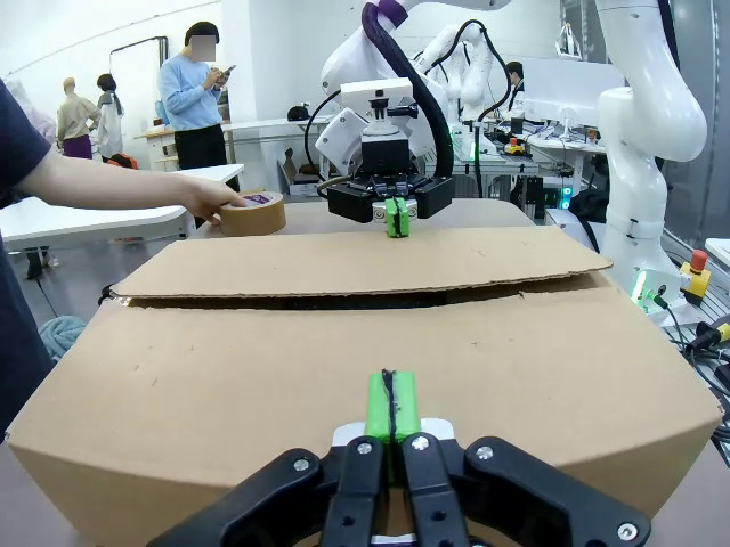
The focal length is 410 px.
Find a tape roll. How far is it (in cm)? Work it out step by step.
Location: (265, 217)
Edges: (220, 216), (284, 211)
Apparent span = sqrt((284 - 220)**2 + (216 - 211)**2) = 64 px
Real span ~ 10.6 cm
Depth = focal length * real span / apparent span = 410 * 10.6 / 64 = 67.9 cm
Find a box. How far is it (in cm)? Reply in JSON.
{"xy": [244, 348], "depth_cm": 21.5}
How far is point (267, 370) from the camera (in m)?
0.199
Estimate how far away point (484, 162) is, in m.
2.036
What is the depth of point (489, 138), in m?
2.567
